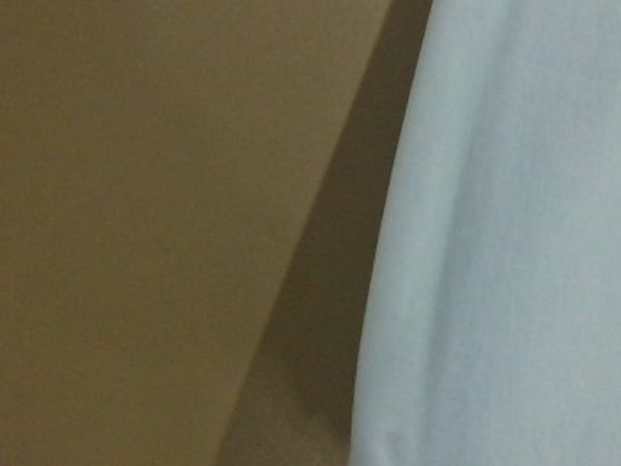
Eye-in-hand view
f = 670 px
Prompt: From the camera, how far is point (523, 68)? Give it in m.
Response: Approximately 0.194 metres

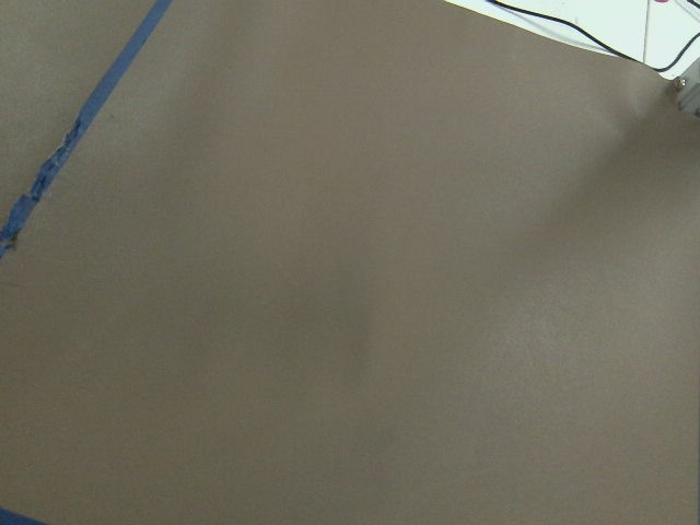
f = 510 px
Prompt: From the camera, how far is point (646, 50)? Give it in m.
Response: Approximately 0.557 metres

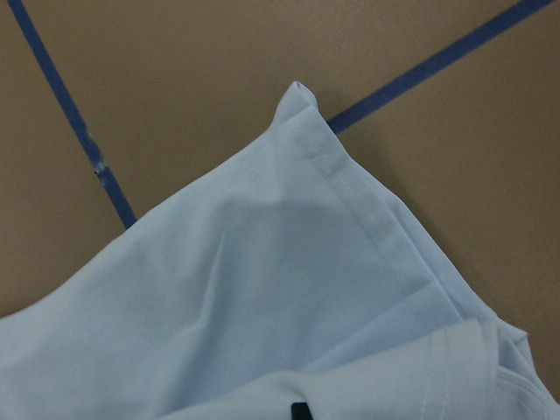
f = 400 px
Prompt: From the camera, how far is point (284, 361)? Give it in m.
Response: Approximately 0.237 metres

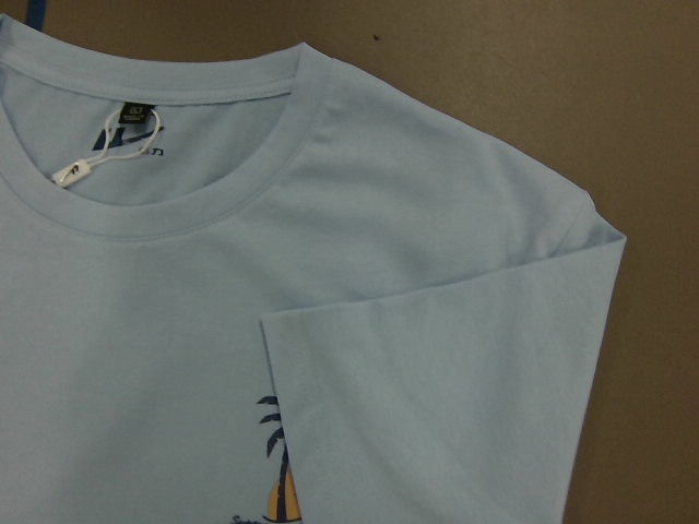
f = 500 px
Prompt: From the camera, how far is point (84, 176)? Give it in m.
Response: Approximately 0.261 metres

